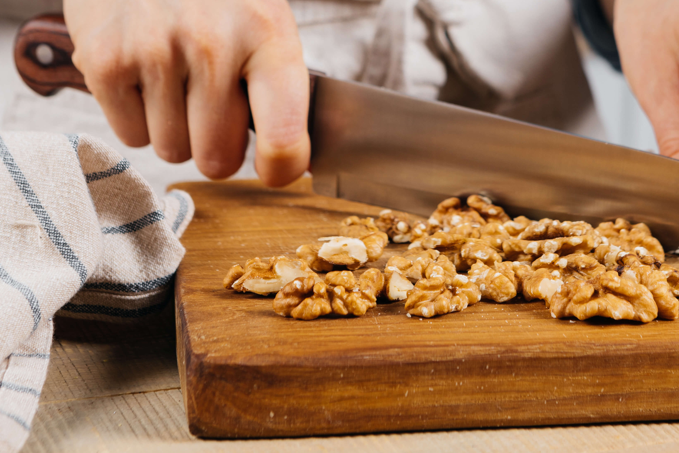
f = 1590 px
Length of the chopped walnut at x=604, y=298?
4 centimeters

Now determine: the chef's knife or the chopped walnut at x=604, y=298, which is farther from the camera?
the chef's knife

